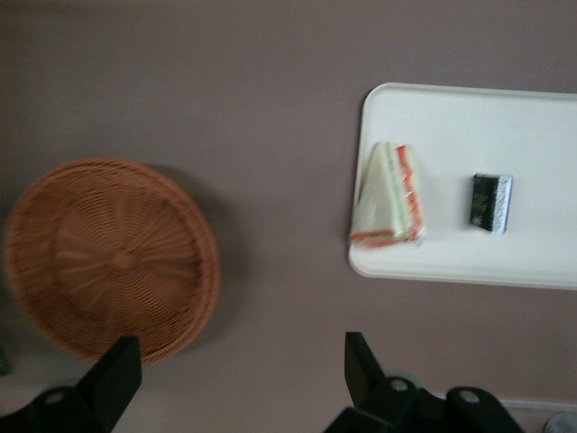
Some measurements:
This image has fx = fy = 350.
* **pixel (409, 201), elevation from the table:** 7.4 cm
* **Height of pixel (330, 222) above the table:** 0.0 cm
